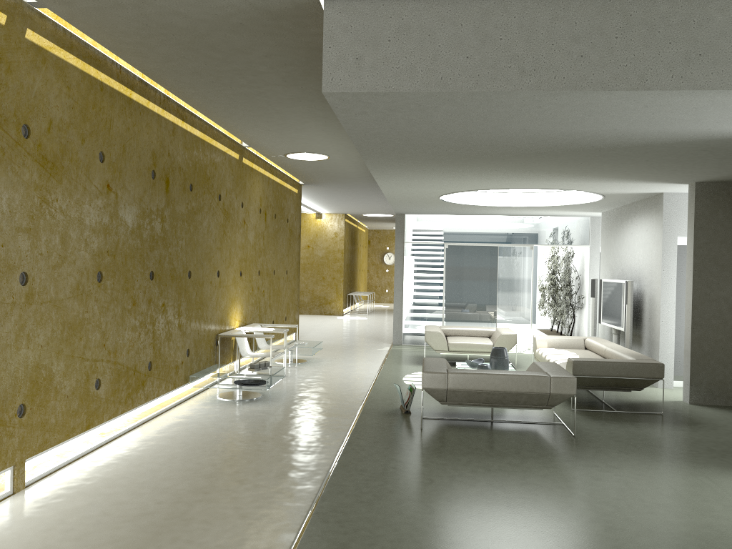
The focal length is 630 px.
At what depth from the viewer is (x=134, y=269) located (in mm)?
5927

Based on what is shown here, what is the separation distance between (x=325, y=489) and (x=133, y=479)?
4.63 ft

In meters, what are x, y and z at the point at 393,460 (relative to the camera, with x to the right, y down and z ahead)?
(0.23, 1.53, 5.21)

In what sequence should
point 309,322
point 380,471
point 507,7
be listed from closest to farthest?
1. point 507,7
2. point 380,471
3. point 309,322

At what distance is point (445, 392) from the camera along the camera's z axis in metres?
6.21

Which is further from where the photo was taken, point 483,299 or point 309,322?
point 309,322

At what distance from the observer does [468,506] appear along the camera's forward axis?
4.23 m

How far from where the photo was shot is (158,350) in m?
6.49

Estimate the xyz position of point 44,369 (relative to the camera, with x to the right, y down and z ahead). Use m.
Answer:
(-2.31, 0.69, 4.57)

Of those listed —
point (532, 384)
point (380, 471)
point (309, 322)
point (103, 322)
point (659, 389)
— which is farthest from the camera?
point (309, 322)

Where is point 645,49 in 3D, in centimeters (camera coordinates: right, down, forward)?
(171, -138, 389)

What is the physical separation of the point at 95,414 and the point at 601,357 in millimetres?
6460

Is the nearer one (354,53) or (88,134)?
(354,53)

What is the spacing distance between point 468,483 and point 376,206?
13548 millimetres

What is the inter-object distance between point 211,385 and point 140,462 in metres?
2.31

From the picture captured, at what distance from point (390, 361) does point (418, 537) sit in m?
7.00

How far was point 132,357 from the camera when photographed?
19.4 ft

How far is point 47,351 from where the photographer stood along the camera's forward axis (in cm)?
459

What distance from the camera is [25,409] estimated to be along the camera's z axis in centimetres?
437

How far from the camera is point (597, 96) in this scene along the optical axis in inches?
159

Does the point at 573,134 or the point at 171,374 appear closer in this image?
the point at 573,134

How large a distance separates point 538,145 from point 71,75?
3.89 m

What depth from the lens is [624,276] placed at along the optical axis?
10.4 meters
